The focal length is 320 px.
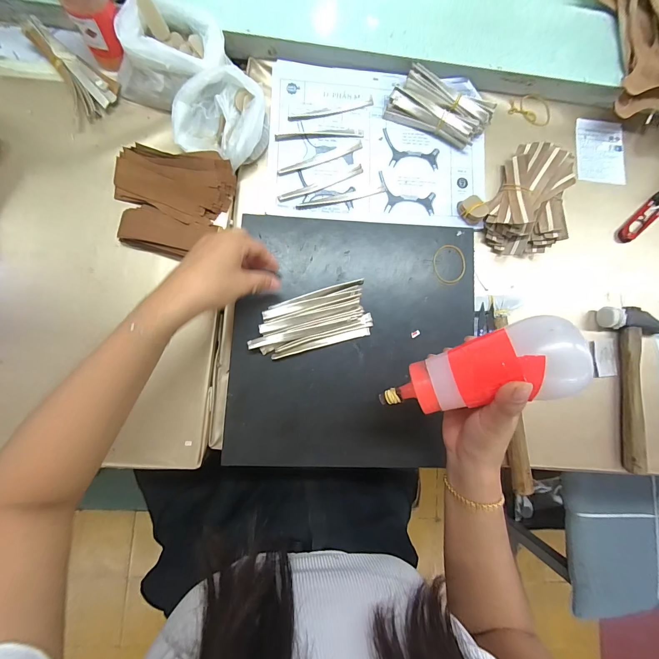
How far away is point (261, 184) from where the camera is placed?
16.84 inches

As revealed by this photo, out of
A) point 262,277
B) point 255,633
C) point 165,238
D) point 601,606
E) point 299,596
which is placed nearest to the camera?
point 255,633

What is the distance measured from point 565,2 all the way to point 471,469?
2.173 feet

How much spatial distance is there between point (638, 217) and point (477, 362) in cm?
43.7

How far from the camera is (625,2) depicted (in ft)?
1.472

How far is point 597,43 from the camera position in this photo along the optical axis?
1.513 ft

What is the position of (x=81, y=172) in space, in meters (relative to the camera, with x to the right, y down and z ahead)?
(-0.313, -0.198, 0.404)

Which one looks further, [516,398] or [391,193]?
[391,193]

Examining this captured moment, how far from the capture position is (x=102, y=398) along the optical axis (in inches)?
10.32

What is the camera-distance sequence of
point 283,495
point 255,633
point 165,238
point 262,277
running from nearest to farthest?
1. point 255,633
2. point 262,277
3. point 165,238
4. point 283,495

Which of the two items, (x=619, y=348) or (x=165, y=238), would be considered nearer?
(x=165, y=238)

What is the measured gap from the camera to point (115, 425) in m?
0.288

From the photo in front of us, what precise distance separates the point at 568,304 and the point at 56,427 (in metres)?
0.598

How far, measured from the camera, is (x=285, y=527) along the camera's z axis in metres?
0.393

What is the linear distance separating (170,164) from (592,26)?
621mm

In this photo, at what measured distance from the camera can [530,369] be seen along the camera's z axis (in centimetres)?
23.5

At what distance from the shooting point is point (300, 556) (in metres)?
0.266

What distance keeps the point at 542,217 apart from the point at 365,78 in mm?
310

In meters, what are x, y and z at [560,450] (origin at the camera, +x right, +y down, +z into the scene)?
(0.319, 0.168, 0.444)

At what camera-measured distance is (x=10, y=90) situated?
40.5 cm

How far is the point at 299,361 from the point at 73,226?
32.6cm

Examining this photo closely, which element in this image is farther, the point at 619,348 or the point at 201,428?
the point at 619,348

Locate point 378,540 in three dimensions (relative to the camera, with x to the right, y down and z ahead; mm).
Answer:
(63, 269, 409)
